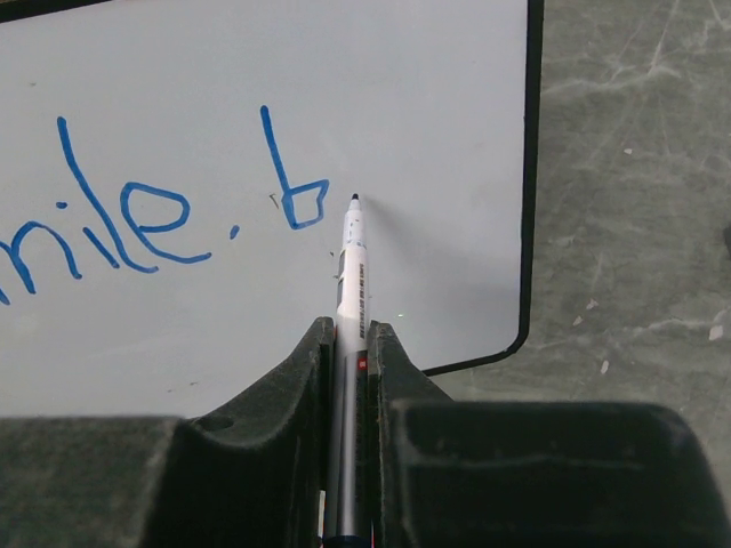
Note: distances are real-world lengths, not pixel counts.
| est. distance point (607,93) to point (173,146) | 31.3 centimetres. |
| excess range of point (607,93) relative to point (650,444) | 32.0 centimetres. |
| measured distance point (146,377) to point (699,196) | 36.4 centimetres. |
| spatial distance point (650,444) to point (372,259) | 19.4 centimetres. |
